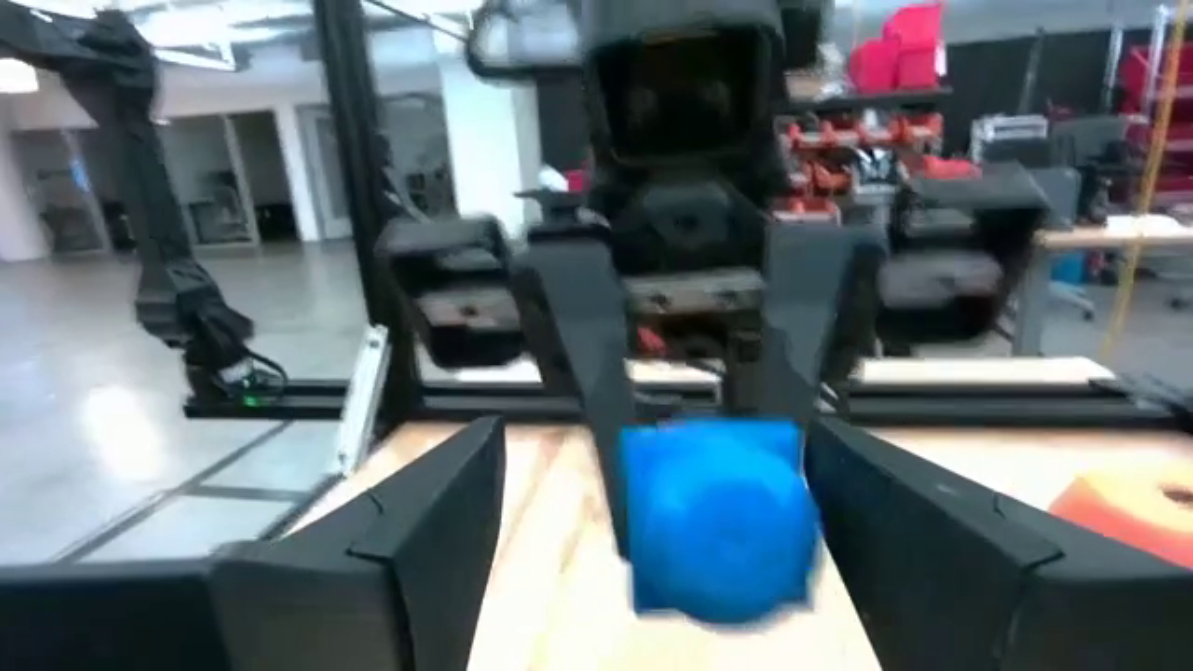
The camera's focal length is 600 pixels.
If you edit the photo so the orange block located at (x=1132, y=506) and the blue block located at (x=722, y=520) trade places, would the blue block located at (x=722, y=520) then be on the left or right of the orange block located at (x=1132, y=506)?
right
If a hand at the photo's centre reaches for the orange block located at (x=1132, y=506), does it go left or right?
right
Applying a synthetic depth-of-field filter focused right near the lens, which would lose less detail, the orange block located at (x=1132, y=506) or the blue block located at (x=722, y=520)?
the blue block
